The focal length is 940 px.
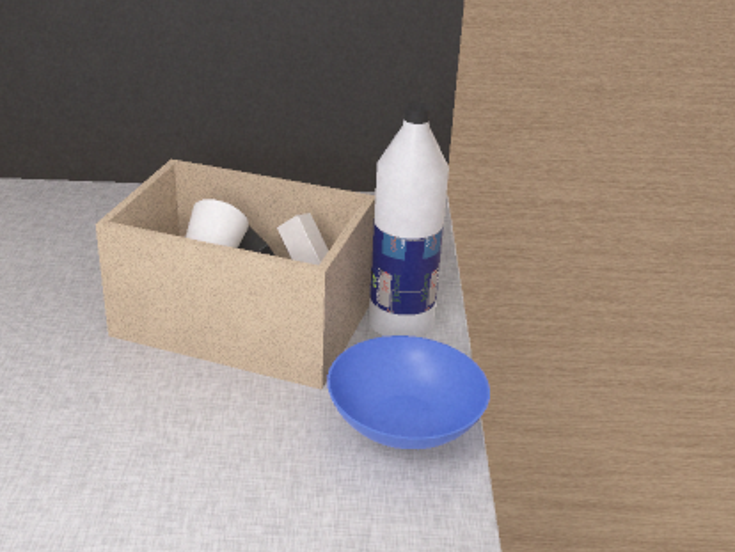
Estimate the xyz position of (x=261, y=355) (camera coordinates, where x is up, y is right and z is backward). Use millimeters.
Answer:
(-98, -130, -1156)

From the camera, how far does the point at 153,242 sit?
111.8cm

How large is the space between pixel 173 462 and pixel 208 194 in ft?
1.34

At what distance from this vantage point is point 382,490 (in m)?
1.02

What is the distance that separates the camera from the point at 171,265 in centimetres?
112.7

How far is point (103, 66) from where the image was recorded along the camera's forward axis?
161.0 centimetres

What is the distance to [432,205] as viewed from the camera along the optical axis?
114.9 centimetres

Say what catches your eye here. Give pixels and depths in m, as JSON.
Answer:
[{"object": "bottle", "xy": [407, 229], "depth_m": 1.159}, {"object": "bowl", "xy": [407, 391], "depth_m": 1.152}, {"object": "block", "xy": [302, 240], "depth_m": 1.179}]

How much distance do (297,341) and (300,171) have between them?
653mm

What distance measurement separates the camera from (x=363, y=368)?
1.15m

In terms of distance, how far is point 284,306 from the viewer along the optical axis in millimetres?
1106

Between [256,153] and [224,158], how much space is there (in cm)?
6.1

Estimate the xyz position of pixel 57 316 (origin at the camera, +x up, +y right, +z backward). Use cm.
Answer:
(-5.6, -42.1, -125.3)

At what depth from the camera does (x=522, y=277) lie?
2.78 m

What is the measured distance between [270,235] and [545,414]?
118.3 cm
